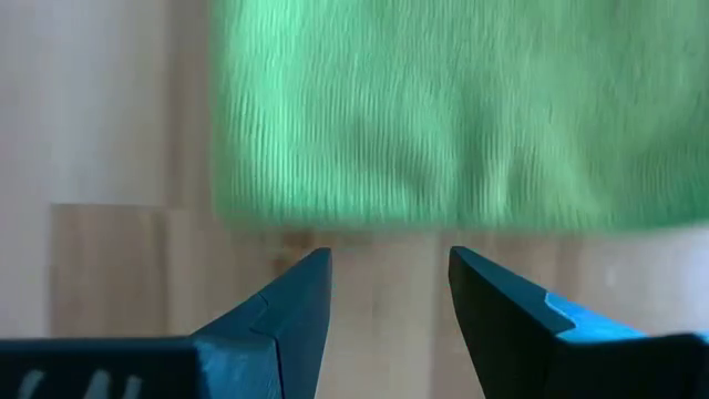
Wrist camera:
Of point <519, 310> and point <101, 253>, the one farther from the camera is point <101, 253>.
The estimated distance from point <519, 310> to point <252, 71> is 4.1 inches.
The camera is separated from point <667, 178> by 5.0 inches.
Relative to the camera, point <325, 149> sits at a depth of 4.8 inches.
